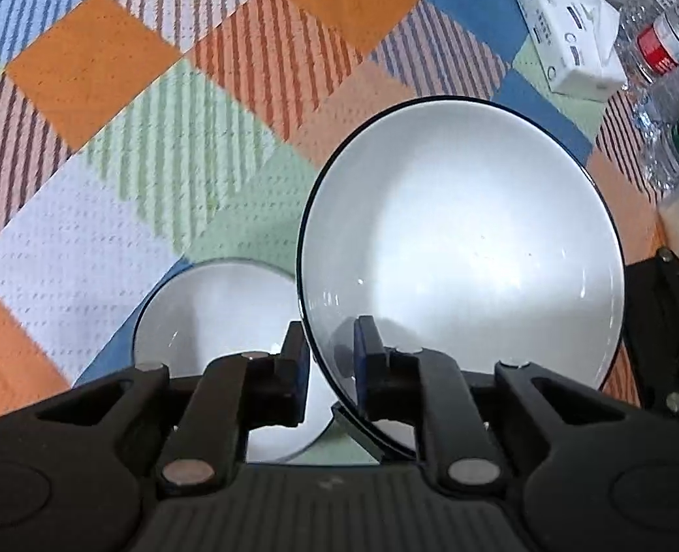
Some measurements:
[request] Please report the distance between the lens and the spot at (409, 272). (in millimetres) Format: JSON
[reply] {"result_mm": 177}
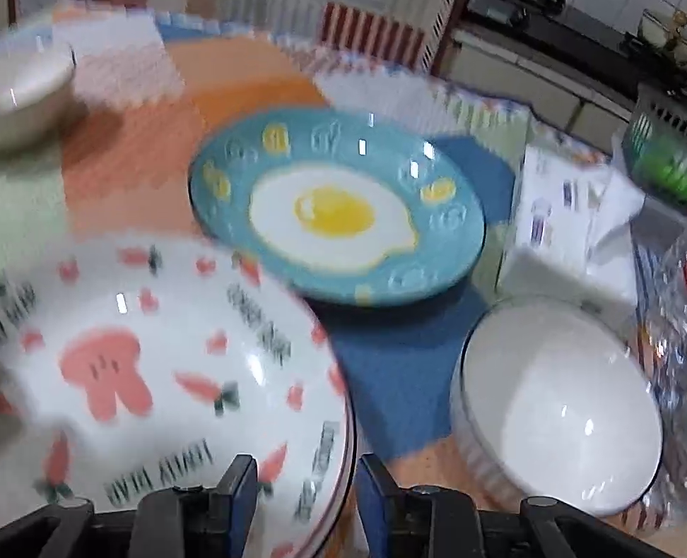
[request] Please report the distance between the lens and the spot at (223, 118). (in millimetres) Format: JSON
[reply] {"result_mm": 431}
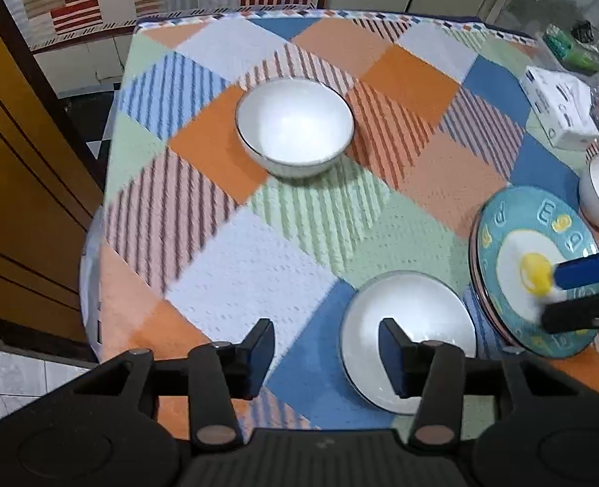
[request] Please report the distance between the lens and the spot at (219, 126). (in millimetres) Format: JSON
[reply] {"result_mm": 411}
